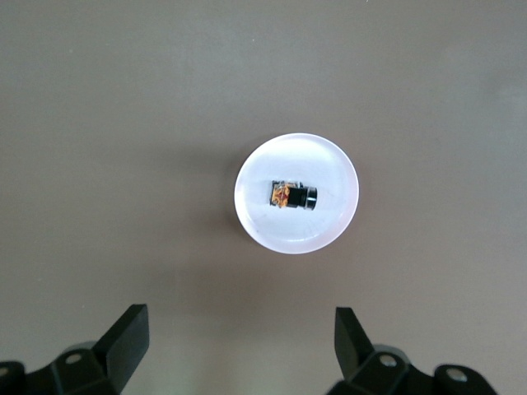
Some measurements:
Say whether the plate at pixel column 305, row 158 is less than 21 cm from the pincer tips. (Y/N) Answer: N.
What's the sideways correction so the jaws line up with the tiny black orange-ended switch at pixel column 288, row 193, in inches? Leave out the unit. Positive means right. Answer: 1.8
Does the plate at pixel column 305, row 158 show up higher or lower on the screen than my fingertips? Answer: Higher.
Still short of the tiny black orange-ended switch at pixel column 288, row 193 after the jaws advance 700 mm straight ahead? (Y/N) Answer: N.
